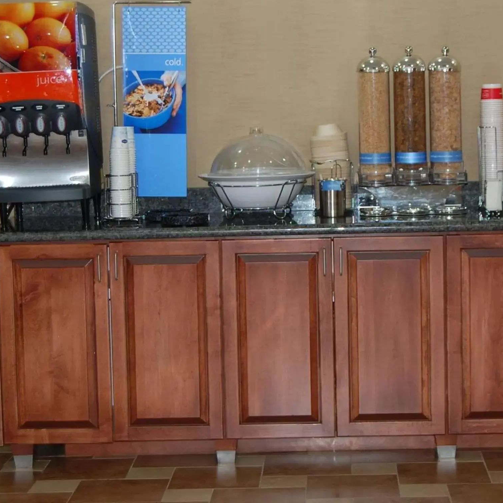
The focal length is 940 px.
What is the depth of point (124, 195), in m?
3.566
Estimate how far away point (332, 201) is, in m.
3.576
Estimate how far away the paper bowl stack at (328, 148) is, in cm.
373.4
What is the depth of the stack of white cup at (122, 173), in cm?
358.6
